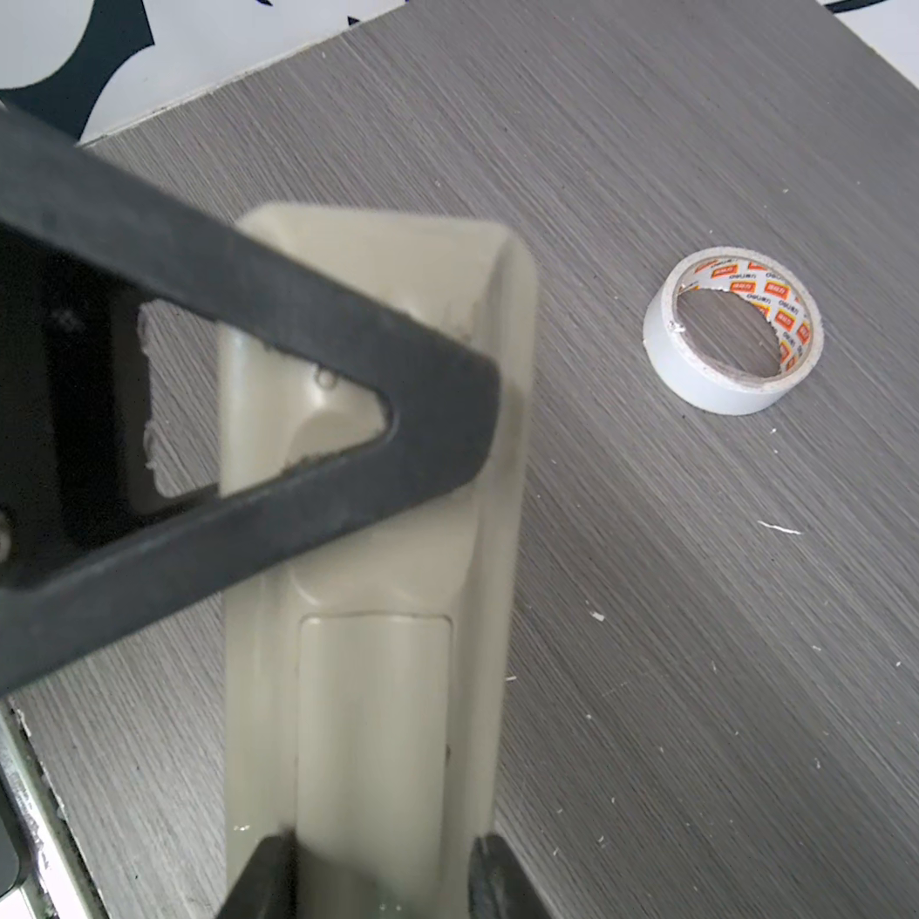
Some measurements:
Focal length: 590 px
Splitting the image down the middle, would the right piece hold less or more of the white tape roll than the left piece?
More.
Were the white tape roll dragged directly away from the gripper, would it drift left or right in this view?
Right.
